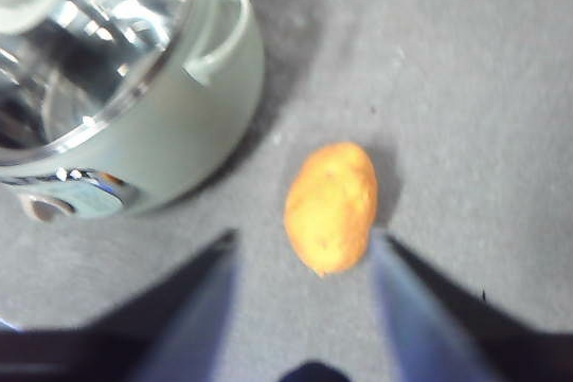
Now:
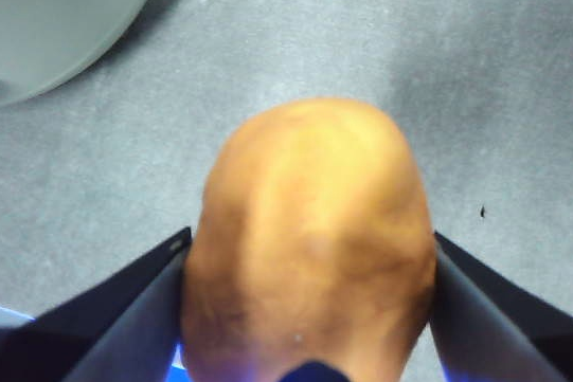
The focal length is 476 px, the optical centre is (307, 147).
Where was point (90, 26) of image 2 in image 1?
[201, 156]
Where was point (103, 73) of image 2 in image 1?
[207, 192]
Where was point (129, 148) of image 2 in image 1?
hidden
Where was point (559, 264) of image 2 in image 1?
hidden
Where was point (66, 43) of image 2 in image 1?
[185, 166]
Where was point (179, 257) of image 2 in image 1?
on the gripper
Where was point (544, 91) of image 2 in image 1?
[527, 197]
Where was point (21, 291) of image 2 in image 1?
hidden
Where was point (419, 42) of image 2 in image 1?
[427, 164]
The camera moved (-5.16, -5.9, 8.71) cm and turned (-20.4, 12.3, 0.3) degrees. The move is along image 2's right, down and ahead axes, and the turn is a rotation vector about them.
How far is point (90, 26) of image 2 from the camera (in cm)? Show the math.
Match in image 1: (201, 156)
Lens distortion: small
Corrected for the turn = (201, 156) rotated by (20.4, -12.3, -0.3) degrees = (74, -26)
Parallax in y = -26 - 26 = -52 px
Pixels from centre = -26 - 147 = -173 px
Depth = (focal length · move down - pixels from centre · move ahead) / parallax = (476 · (-5.9) - (-173) · 8.71) / (-52) = (-2808.4 - (-1506.83)) / (-52) = -1301.57 / (-52) = 25.0 cm
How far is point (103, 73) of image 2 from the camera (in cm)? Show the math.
Match in image 1: (207, 192)
Lens distortion: small
Corrected for the turn = (207, 192) rotated by (20.4, -12.3, -0.3) degrees = (87, 17)
Parallax in y = 17 - 73 = -56 px
Pixels from centre = 17 - 147 = -130 px
Depth = (focal length · move down - pixels from centre · move ahead) / parallax = (476 · (-5.9) - (-130) · 8.71) / (-56) = (-2808.4 - (-1132.3)) / (-56) = -1676.1 / (-56) = 29.9 cm
